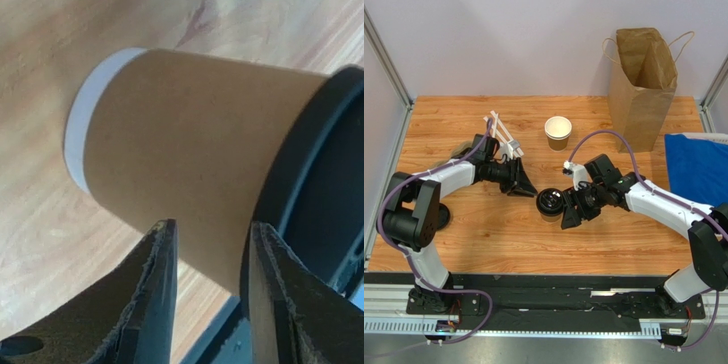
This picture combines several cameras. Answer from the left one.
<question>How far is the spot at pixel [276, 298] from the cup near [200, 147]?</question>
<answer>Roughly 8.5 cm in a straight line.</answer>
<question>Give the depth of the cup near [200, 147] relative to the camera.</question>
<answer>Approximately 17.4 cm.</answer>
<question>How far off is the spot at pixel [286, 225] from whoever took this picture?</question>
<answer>I'd estimate 15.7 cm.</answer>
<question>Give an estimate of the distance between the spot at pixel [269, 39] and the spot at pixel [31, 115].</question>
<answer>Best guess: 15.9 cm.</answer>
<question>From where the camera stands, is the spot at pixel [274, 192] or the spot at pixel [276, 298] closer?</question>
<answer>The spot at pixel [276, 298], I think.</answer>
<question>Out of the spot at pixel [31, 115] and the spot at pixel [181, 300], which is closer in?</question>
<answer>That would be the spot at pixel [31, 115].</answer>
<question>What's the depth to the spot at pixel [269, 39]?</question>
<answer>The spot at pixel [269, 39] sits about 30.8 cm away.</answer>
